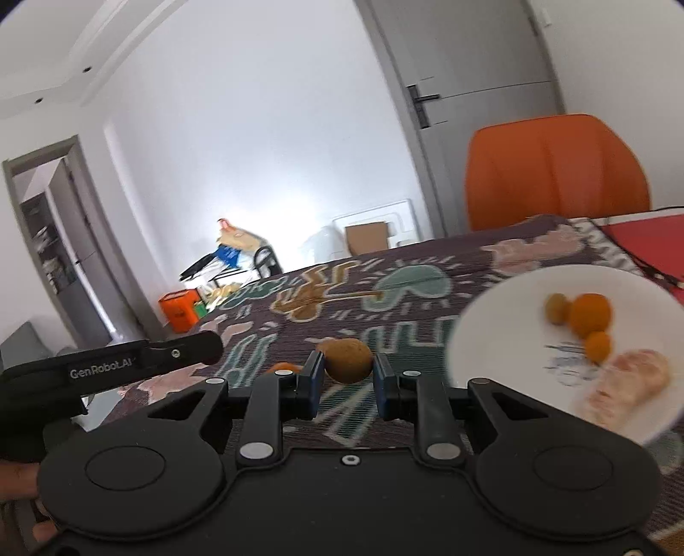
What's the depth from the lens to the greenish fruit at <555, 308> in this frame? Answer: 24.0 cm, roughly.
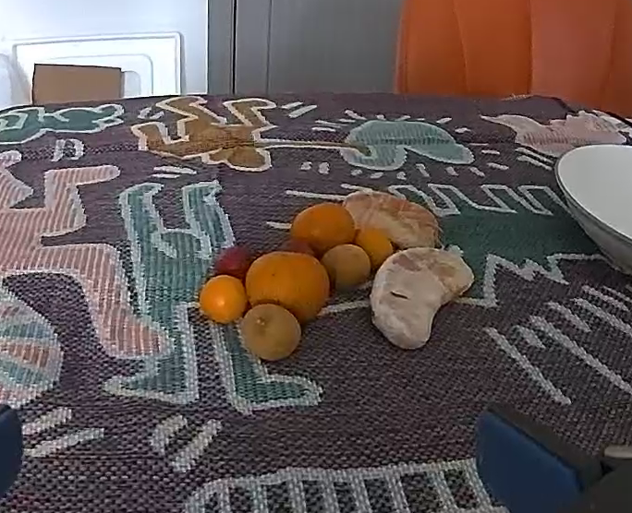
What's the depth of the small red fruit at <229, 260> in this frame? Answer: 36.9 cm, roughly.
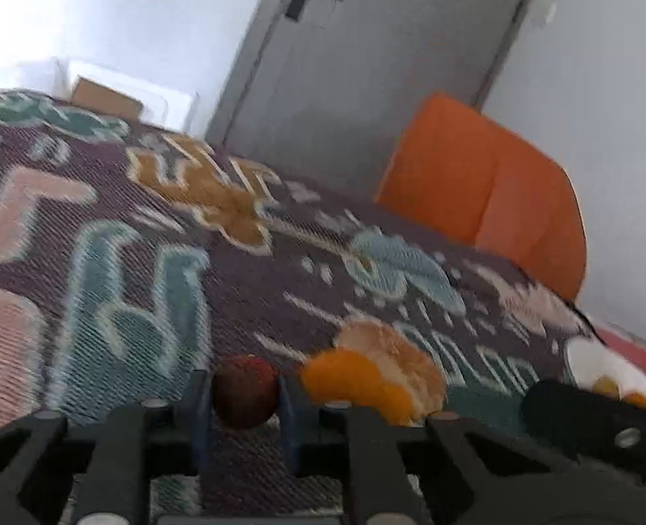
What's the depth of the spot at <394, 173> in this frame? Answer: 70.4 cm, roughly.
